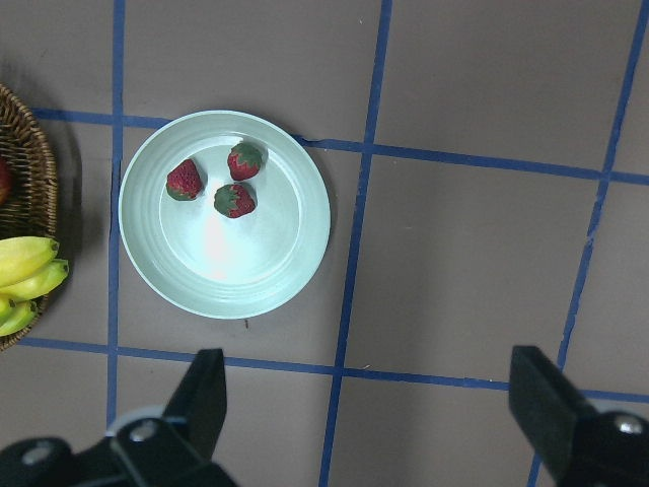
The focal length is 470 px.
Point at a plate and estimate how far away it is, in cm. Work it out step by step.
Location: (263, 280)
Edge pixels: (127, 166), (320, 262)
Size in pixels = sqrt((320 - 127)^2 + (262 - 166)^2) = 216 px
Actual size ≈ 19.8 cm
Depth = focal length * actual size / size in pixels = 470 * 19.8 / 216 = 43.1 cm
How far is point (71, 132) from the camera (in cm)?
45.0
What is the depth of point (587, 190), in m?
0.47
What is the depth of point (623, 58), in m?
0.45
